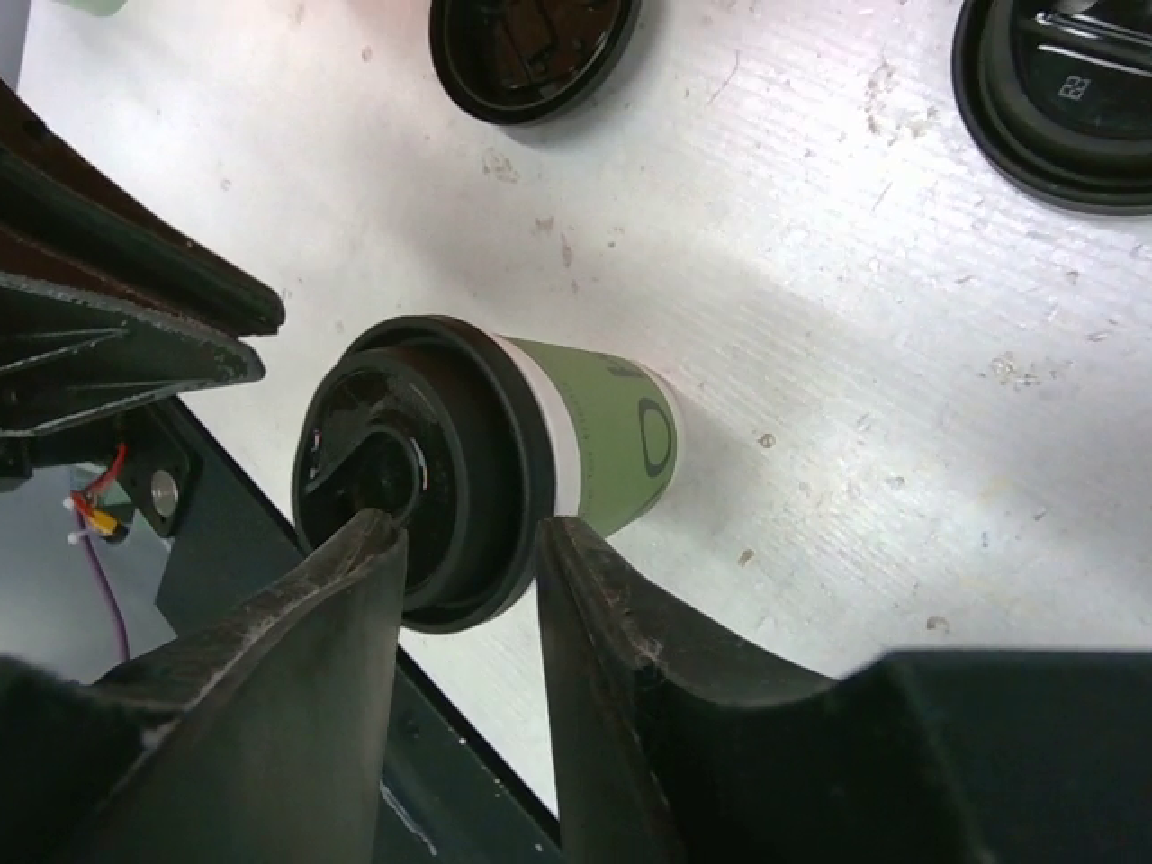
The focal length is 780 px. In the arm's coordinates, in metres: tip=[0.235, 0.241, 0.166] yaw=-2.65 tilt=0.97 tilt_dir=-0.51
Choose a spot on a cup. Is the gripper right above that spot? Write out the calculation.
Cup: pixel (479, 432)
Where the gripper would land: (758, 445)
Offset right in the image ~ -0.027 m
Offset up in the image ~ 0.013 m
Image right, in the arm's axes = (cos(yaw), sin(yaw)) = (cos(-2.65), sin(-2.65)) = (-0.882, -0.472)
Image up, in the arm's axes = (-sin(yaw), cos(yaw)) = (0.472, -0.882)
Move = offset right * image right + offset up * image up = -0.027 * (-0.882, -0.472) + 0.013 * (0.472, -0.882) = (0.030, 0.001) m
New position = tip + move = (0.235, 0.241) + (0.030, 0.001) = (0.265, 0.242) m
Length of the move = sqrt(0.030**2 + 0.001**2) = 0.030 m
Lined up (within 0.02 m)? 0.030 >= 0.02, so no
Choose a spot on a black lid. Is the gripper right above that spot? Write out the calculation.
Black lid: pixel (528, 53)
Where the gripper would land: (758, 445)
Offset right in the image ~ -0.094 m
Offset up in the image ~ 0.151 m
Image right, in the arm's axes = (cos(yaw), sin(yaw)) = (cos(-2.65), sin(-2.65)) = (-0.882, -0.472)
Image up, in the arm's axes = (-sin(yaw), cos(yaw)) = (0.472, -0.882)
Move = offset right * image right + offset up * image up = -0.094 * (-0.882, -0.472) + 0.151 * (0.472, -0.882) = (0.154, -0.089) m
New position = tip + move = (0.235, 0.241) + (0.154, -0.089) = (0.389, 0.152) m
Length of the move = sqrt(0.154**2 + (-0.089)**2) = 0.178 m
Lined up (within 0.02 m)? 0.178 >= 0.02, so no
